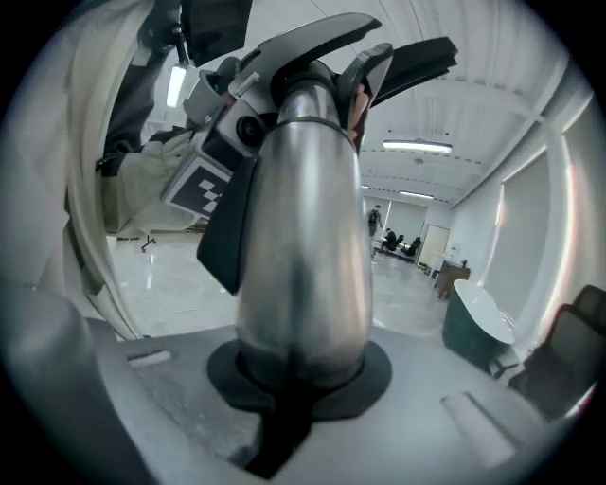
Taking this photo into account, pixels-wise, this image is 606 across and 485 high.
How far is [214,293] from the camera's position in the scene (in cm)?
140.2

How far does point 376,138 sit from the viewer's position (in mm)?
2488

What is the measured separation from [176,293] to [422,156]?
4.98 meters

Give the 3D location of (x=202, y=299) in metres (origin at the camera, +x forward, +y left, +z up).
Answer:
(1.240, 1.059, -0.593)

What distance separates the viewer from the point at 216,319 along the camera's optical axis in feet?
3.50

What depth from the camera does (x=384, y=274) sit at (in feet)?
10.78

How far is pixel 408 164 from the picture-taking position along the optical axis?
119.08 inches

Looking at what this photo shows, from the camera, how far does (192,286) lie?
1.38 meters

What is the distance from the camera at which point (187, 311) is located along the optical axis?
1.02 m

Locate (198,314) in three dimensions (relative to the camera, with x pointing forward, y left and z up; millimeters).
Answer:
(1038, 959, -656)

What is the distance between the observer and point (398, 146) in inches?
79.36

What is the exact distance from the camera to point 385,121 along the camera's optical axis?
73.01 inches

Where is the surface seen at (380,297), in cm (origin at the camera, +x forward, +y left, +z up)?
(206.5, -123.2, -89.3)
